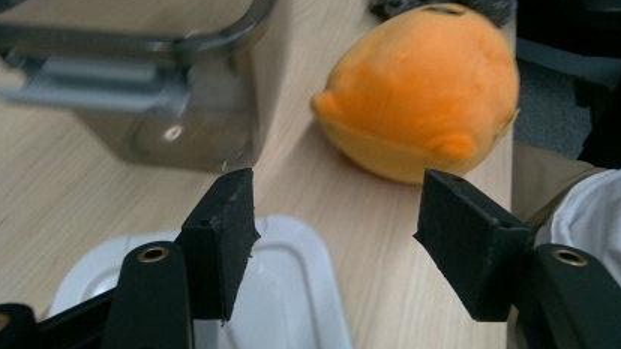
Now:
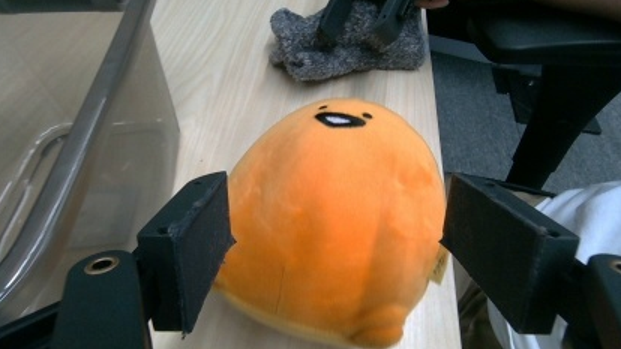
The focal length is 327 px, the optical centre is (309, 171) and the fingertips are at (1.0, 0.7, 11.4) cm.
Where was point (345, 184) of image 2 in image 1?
[443, 45]
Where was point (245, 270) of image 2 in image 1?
[357, 100]
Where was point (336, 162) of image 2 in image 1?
[438, 31]
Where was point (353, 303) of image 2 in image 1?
[438, 123]
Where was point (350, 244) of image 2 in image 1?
[441, 83]
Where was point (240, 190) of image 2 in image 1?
[357, 54]
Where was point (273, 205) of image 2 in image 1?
[386, 55]
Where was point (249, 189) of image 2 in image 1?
[366, 51]
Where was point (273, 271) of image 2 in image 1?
[381, 97]
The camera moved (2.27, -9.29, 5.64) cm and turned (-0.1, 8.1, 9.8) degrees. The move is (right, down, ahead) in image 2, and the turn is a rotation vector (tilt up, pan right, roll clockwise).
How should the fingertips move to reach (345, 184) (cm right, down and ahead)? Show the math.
Same point in image 1: (443, 45)
Lens distortion: small
Without the rotation = (443, 45) rotated by (0.1, -8.1, -9.8) degrees = (370, 33)
Parallax in y = 33 - 184 = -151 px
Pixels from centre = 33 - 171 = -138 px
Depth = (focal length × move down - pixels from centre × move ahead) / parallax = (327 × (-9.29) - (-138) × 5.64) / (-151) = (-3037.83 - (-778.32)) / (-151) = -2259.51 / (-151) = 15.0 cm
Right of the camera = (x - centre x) × depth / focal length = (345 - 309) × 15.0 / 327 = 1.7 cm
Down from the camera = (y - centre y) × depth / focal length = (184 - 171) × 15.0 / 327 = 0.6 cm
Offset = (right, down, depth) - fingertips = (1.7, 0.6, 15.0) - (1.0, 0.7, 11.4) = (0.7, -0.1, 3.6) cm
Between the fingers? no
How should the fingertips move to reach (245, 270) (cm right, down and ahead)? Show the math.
Same point in image 1: (357, 100)
Lens distortion: small
Without the rotation = (357, 100) rotated by (0.1, -8.1, -9.8) degrees = (298, 97)
Parallax in y = 97 - 270 = -173 px
Pixels from centre = 97 - 171 = -74 px
Depth = (focal length × move down - pixels from centre × move ahead) / parallax = (327 × (-9.29) - (-74) × 5.64) / (-173) = (-3037.83 - (-417.36)) / (-173) = -2620.47 / (-173) = 15.1 cm
Right of the camera = (x - centre x) × depth / focal length = (245 - 309) × 15.1 / 327 = -3.0 cm
Down from the camera = (y - centre y) × depth / focal length = (270 - 171) × 15.1 / 327 = 4.6 cm
Offset = (right, down, depth) - fingertips = (-3.0, 4.6, 15.1) - (1.0, 0.7, 11.4) = (-4.0, 3.9, 3.7) cm
Between the fingers? no
